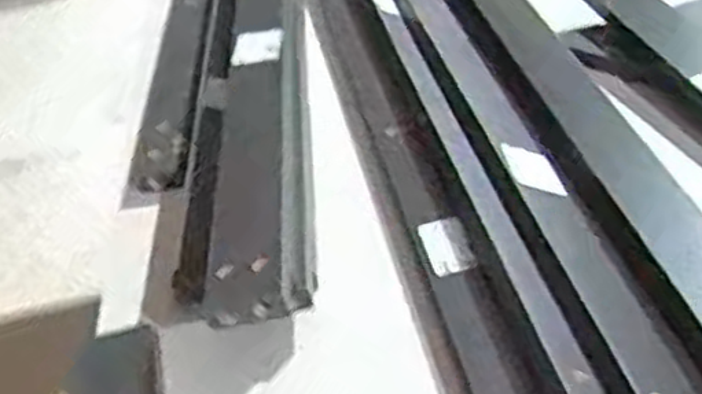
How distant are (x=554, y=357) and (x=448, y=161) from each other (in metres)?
0.238

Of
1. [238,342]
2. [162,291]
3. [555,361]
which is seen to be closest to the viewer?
[555,361]

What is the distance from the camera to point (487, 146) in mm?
748

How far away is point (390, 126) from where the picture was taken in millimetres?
816

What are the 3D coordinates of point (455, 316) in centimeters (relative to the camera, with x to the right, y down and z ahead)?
(6.8, 7.8, 61.6)

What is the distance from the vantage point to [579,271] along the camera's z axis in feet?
1.949

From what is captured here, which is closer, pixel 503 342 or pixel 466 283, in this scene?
pixel 503 342

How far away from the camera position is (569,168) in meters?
0.691

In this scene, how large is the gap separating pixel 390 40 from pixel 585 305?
1.438ft

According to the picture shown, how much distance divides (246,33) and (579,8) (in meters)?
0.357

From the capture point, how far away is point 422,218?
715 millimetres

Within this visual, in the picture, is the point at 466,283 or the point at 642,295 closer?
the point at 642,295

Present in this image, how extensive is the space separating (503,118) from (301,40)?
310mm

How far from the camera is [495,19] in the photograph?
3.197ft

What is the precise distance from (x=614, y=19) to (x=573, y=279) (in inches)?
16.83

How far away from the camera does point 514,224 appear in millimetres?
650

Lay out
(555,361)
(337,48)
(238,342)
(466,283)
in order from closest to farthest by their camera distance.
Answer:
(555,361) < (466,283) < (238,342) < (337,48)

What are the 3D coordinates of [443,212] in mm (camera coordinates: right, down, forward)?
(68, 11, 703)

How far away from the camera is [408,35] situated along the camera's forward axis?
0.942 meters

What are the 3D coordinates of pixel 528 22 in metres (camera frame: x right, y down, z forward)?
(0.174, -0.171, 0.931)

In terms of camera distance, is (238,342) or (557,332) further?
(238,342)

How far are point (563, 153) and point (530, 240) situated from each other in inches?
4.21

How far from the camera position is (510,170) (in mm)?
720
